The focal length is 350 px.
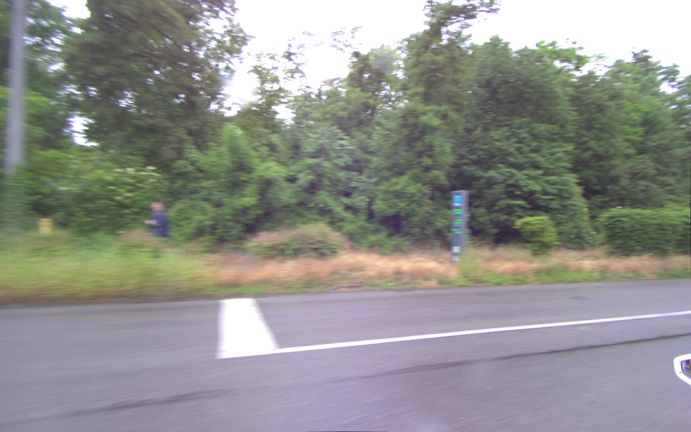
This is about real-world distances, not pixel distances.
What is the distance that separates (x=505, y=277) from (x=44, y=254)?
32.7 feet

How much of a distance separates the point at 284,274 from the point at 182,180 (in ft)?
33.3

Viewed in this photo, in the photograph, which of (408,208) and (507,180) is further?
(507,180)

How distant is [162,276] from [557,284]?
9.76m

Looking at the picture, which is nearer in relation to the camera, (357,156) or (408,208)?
(408,208)

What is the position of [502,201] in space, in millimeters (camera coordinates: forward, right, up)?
(16649, 7245, 759)

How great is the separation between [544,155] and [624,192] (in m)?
8.61

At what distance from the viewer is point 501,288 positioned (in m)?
9.30

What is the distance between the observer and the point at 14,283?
5756 millimetres

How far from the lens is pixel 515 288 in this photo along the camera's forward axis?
9062 mm

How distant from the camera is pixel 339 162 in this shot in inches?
649

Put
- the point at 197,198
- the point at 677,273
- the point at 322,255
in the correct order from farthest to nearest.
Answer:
the point at 197,198, the point at 677,273, the point at 322,255

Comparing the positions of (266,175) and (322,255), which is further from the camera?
(266,175)

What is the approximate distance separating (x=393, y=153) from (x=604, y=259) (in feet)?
29.5

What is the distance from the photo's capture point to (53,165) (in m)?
16.1

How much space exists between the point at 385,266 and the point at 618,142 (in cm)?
2042

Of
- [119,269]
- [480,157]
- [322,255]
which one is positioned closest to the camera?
[119,269]

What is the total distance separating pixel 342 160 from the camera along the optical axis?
17.4 m

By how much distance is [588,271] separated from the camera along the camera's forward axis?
1037cm

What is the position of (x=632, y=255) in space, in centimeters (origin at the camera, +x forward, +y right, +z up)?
(1153, 926, -114)

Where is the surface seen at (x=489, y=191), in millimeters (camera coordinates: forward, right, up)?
(16429, 6572, 1200)

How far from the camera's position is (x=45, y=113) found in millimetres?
30904

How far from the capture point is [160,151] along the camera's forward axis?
15.9m
